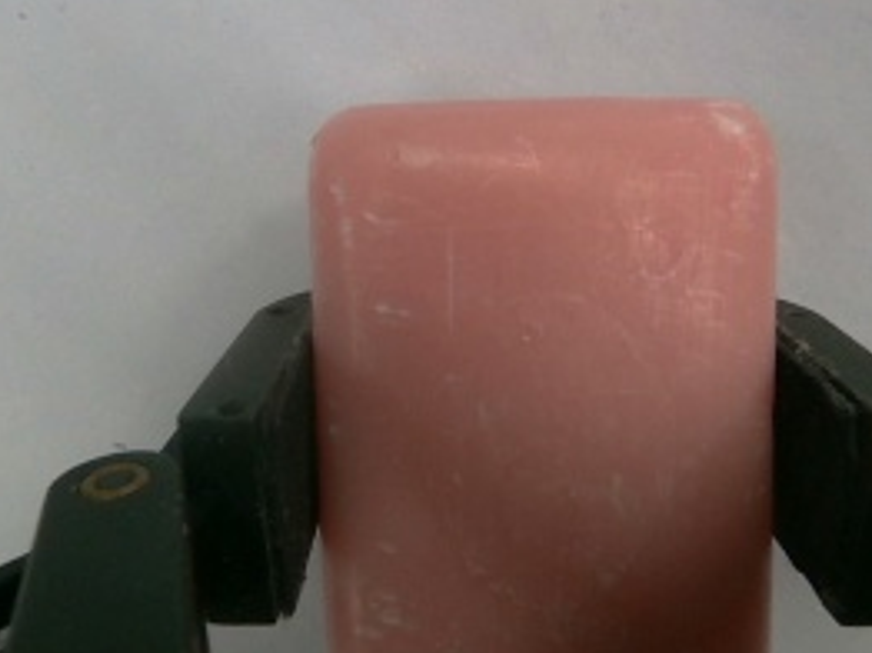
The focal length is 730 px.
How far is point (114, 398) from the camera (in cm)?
10.7
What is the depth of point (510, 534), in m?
0.070
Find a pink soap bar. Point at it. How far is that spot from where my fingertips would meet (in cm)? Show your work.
Where the fingertips would meet: at (532, 351), depth ≈ 11.2 cm
Pink soap bar: at (547, 231), depth ≈ 6.8 cm
Ahead = object depth - fingertip depth = 6.8 - 11.2 = -4.4 cm
Right of the fingertips ≈ -0.2 cm
Down from the fingertips ≈ -1.4 cm
Total distance = √(ahead² + right² + down²) = √((-4.4)² + (-0.2)² + (-1.4)²) = 4.6 cm
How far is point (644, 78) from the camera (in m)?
0.103
